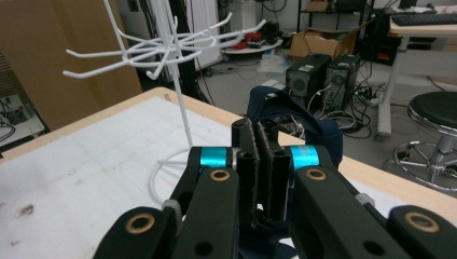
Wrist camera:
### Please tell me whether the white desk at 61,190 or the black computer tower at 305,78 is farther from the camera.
The black computer tower.

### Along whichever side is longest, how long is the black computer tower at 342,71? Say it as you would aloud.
Seventeen inches.

